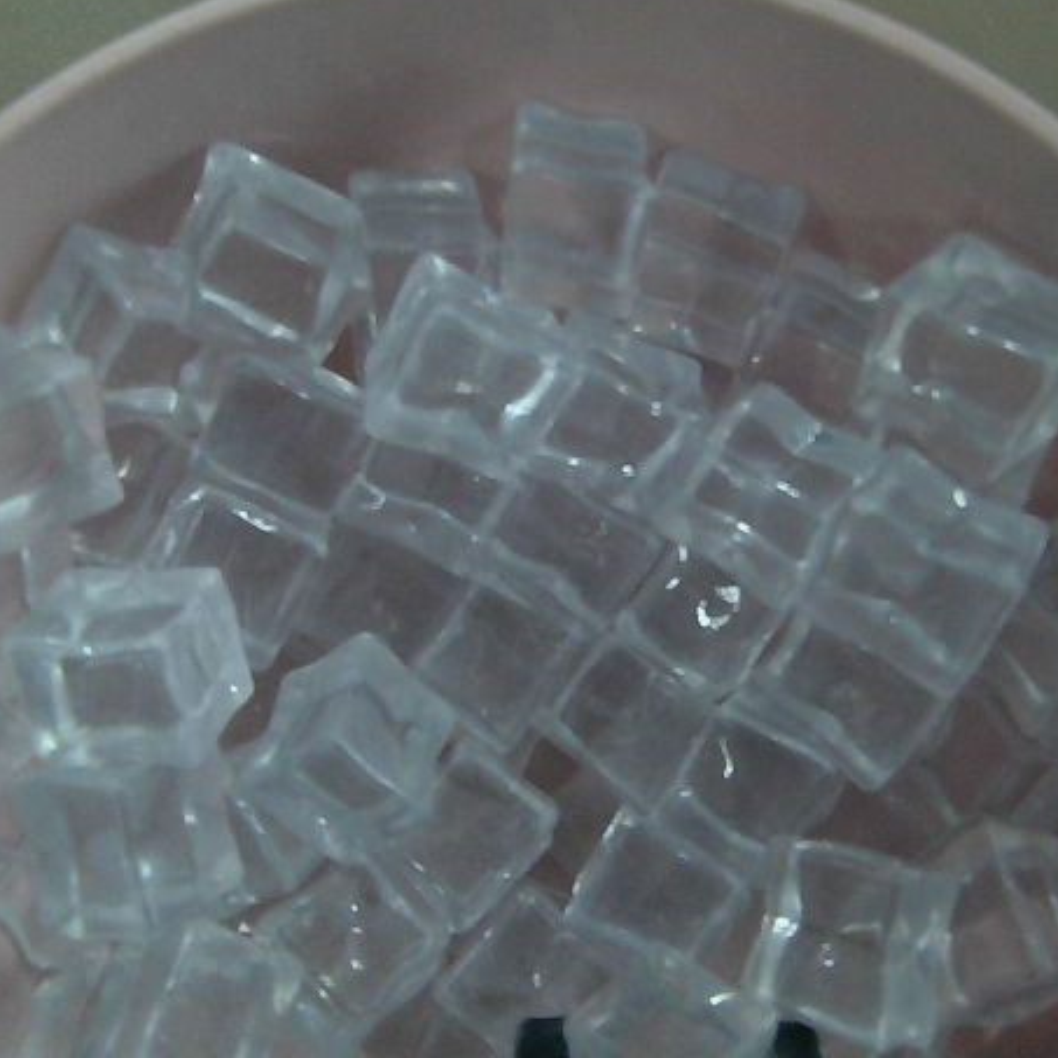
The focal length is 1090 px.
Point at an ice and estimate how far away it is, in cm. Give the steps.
Location: (578, 181)
Edges: (553, 306), (589, 118)
Size in the image = sqrt((589 - 553)^2 + (306 - 118)^2) = 191 px
Physical size ≈ 2.8 cm
Depth = focal length * physical size / size in the image = 1090 * 2.8 / 191 = 16.0 cm
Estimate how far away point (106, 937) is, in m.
0.145
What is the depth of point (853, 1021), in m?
0.143
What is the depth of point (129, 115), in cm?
14.8
